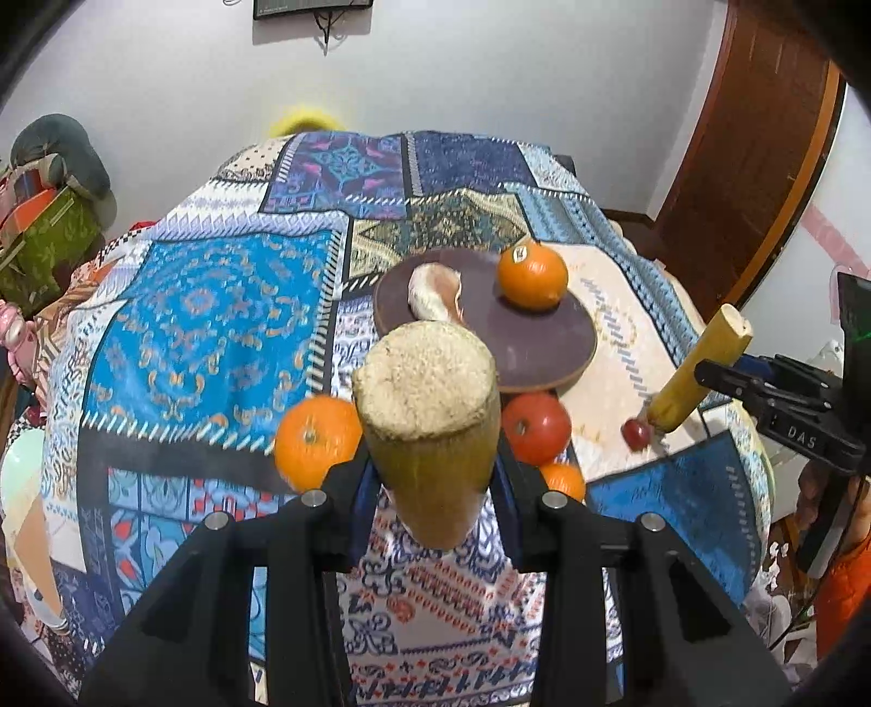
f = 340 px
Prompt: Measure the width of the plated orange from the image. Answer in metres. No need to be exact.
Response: 0.07 m

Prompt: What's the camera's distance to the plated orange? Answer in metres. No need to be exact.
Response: 0.28 m

